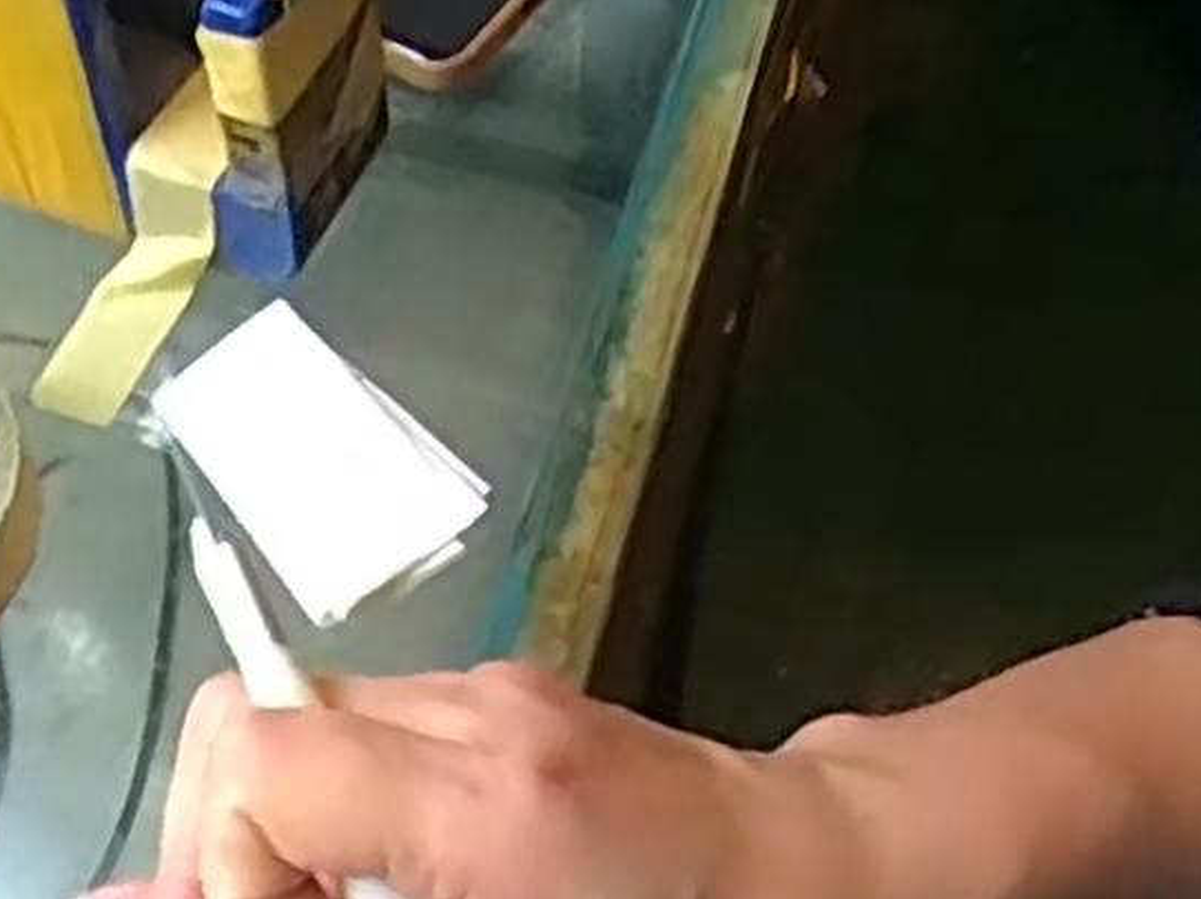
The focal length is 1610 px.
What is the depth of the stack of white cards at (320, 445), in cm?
33.3
